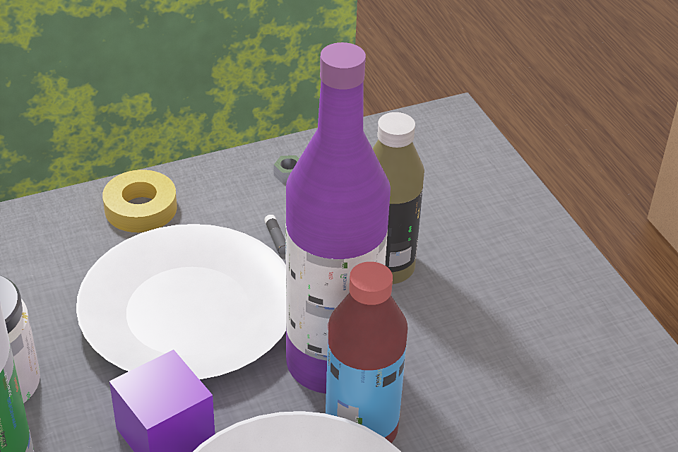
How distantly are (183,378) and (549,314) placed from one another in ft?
1.087

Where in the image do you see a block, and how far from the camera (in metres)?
[162,407], 0.905 metres

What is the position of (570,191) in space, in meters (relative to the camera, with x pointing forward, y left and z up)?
(2.460, -0.462, 0.068)

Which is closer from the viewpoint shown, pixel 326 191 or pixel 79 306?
pixel 326 191

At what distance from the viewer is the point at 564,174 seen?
8.203ft

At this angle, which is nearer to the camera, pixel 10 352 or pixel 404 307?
pixel 10 352

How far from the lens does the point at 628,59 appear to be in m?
2.812

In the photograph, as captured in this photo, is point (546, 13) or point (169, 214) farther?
point (546, 13)

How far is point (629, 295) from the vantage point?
1084 mm

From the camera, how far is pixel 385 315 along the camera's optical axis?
0.867 metres

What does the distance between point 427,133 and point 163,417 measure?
47.4 cm

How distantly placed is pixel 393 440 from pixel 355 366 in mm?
106

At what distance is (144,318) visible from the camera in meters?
1.041

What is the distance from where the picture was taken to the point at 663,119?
2.646m

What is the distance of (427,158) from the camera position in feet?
3.997

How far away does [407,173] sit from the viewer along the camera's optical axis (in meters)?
1.010

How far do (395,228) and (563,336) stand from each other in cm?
16.9

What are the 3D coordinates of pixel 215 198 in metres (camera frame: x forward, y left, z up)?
(1.165, 0.117, 0.026)
